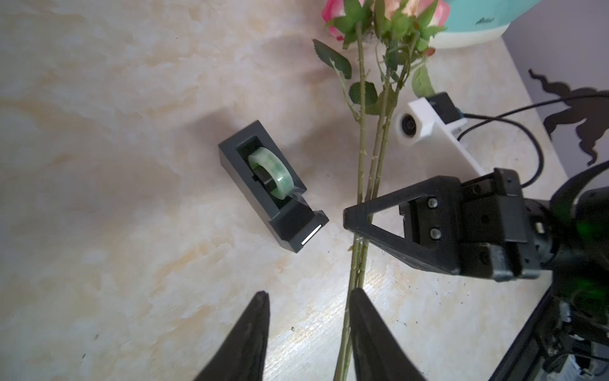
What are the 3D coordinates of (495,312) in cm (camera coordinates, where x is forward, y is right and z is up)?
(34.3, 30.5, -19.6)

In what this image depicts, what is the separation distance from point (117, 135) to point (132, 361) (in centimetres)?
18.9

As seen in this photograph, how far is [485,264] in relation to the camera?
13.4 centimetres

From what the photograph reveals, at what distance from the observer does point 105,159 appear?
0.650 ft

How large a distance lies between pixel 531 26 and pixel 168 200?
0.797 m

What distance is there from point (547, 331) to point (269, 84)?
23.34 inches

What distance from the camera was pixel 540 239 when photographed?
153mm

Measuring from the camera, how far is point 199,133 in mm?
232

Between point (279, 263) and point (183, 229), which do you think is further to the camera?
point (279, 263)

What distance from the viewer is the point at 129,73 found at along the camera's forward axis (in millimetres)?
217

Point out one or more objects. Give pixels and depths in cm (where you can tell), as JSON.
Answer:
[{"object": "bouquet", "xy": [363, 94]}, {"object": "tape", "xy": [271, 168], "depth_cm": 18.2}]

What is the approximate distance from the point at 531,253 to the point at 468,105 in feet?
1.233

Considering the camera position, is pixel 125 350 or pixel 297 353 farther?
pixel 297 353

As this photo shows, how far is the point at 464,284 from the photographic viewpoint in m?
0.330

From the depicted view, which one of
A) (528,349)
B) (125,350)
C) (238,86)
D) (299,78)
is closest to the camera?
(125,350)

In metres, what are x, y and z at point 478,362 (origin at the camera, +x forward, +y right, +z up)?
(0.312, 0.253, -0.247)

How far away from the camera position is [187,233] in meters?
0.211

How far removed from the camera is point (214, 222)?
22.1cm
